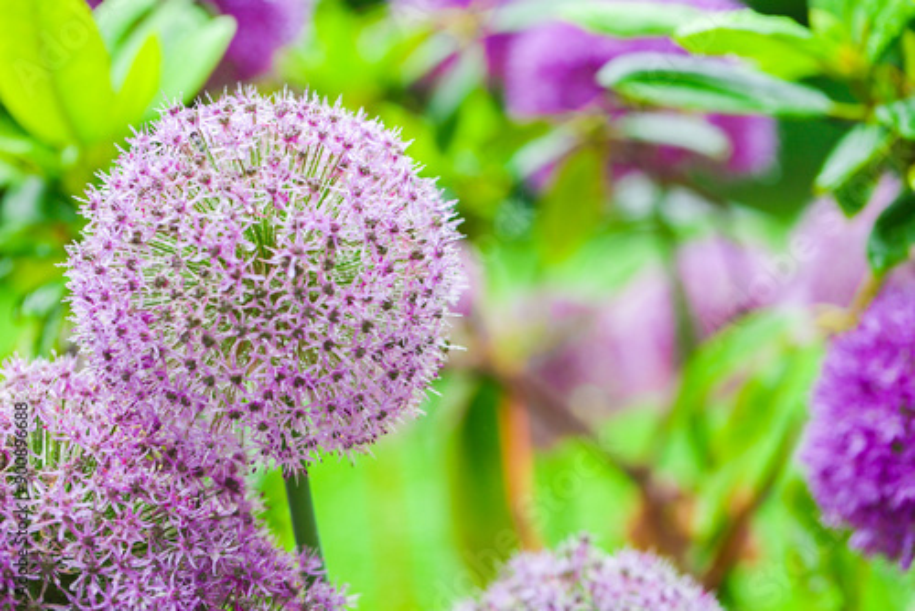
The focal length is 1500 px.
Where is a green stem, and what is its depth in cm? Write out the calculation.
Location: (302, 516)
Endpoints: (295, 476), (313, 580)
Apparent size = √((313 - 295)² + (580 - 476)²) = 106 px
Real size ≈ 3.5 cm
Depth = focal length · real size / apparent size = 1500 · 3.5 / 106 = 49.5 cm
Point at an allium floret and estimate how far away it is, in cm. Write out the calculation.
Location: (269, 273)
Endpoints: (83, 211), (445, 328)
Apparent size = √((445 - 83)² + (328 - 211)²) = 380 px
Real size ≈ 11.9 cm
Depth = focal length · real size / apparent size = 1500 · 11.9 / 380 = 47.0 cm
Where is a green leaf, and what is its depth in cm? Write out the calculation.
Location: (709, 86)
Endpoints: (601, 70), (835, 105)
Apparent size = √((835 - 601)² + (105 - 70)²) = 237 px
Real size ≈ 9.4 cm
Depth = focal length · real size / apparent size = 1500 · 9.4 / 237 = 59.5 cm
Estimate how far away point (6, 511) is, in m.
0.458
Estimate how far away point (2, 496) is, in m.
0.463
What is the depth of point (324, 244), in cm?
46.6
